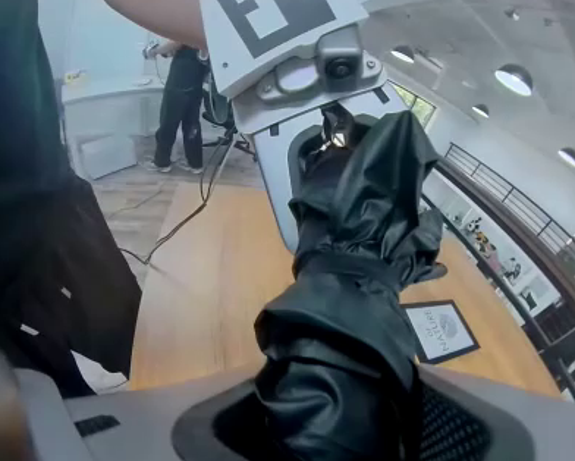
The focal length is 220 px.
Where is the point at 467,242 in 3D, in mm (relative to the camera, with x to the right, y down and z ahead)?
(783, 37, 770)

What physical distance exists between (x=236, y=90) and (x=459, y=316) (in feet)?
2.061

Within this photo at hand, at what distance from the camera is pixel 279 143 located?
0.475 ft

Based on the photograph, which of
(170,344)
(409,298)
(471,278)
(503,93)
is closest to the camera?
(170,344)

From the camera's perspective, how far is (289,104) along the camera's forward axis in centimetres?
13.9

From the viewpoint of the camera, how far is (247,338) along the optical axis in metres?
0.343

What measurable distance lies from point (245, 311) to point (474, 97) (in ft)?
22.636

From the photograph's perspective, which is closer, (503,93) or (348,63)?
(348,63)

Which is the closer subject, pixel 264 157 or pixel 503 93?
pixel 264 157

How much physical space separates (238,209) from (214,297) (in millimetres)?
272

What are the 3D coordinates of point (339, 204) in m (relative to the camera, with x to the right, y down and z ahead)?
(0.027, -0.014, 0.118)

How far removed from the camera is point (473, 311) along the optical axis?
45.0 cm

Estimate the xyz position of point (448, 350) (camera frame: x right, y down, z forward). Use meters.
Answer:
(0.333, 0.257, 0.348)

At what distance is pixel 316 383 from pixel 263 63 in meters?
0.161

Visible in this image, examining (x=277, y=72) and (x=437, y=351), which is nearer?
(x=277, y=72)

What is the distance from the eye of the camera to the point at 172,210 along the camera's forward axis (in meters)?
0.548

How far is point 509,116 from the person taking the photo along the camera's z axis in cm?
333.5

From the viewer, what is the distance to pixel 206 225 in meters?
0.533

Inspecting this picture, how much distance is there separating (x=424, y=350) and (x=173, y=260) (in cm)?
53.4

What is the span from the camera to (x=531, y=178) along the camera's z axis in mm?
3159

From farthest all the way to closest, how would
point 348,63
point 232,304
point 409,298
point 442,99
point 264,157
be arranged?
point 442,99 → point 409,298 → point 232,304 → point 264,157 → point 348,63

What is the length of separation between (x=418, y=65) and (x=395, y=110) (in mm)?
6437

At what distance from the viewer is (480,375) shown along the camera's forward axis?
0.996 ft
